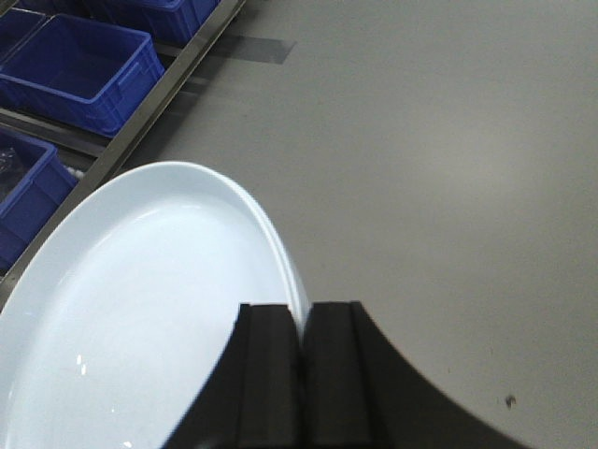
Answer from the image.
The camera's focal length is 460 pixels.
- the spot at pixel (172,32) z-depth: 65 in
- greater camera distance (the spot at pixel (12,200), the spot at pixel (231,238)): the spot at pixel (12,200)
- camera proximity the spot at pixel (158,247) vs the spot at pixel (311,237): the spot at pixel (158,247)
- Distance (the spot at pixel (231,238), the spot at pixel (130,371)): 3 in
